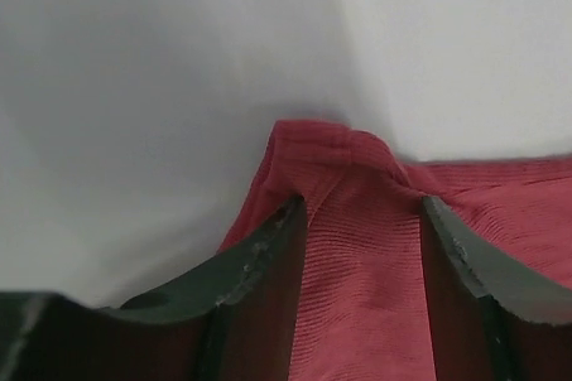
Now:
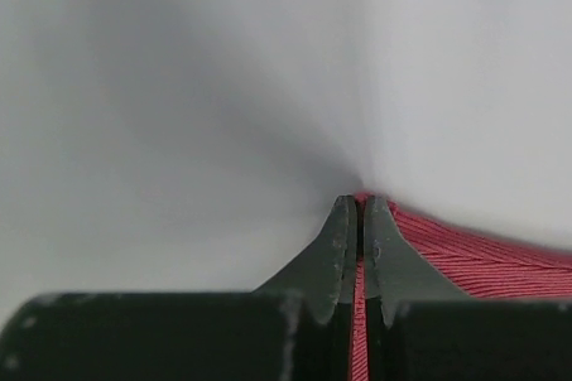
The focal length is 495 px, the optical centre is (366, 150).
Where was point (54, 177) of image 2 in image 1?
out of view
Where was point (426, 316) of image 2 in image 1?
on the gripper
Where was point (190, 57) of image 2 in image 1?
out of view
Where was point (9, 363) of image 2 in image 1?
on the gripper
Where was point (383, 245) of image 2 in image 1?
on the gripper
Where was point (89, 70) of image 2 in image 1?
out of view
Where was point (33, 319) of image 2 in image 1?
on the gripper
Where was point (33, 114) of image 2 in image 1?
out of view
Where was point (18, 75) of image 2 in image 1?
out of view
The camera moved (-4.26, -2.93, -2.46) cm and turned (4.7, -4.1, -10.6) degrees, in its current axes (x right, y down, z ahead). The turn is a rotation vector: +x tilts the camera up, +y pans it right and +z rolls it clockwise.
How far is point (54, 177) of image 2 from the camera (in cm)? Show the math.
Same point in image 1: out of view, so can't triangulate
Estimated depth ≈ 13.0 cm
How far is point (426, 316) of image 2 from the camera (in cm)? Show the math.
Same point in image 1: it moves with the camera, so can't triangulate
Estimated depth ≈ 3.4 cm
